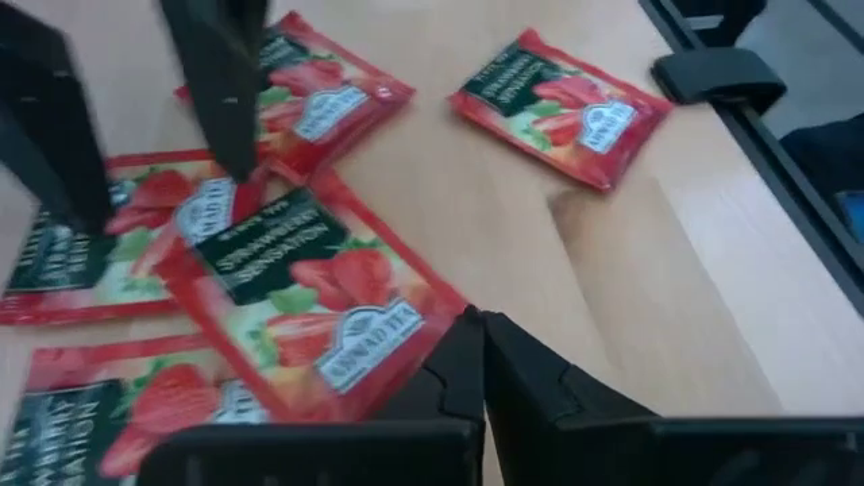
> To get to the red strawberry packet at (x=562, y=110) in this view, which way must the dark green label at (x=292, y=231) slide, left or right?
right
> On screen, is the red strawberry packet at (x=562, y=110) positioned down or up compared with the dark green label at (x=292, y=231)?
up
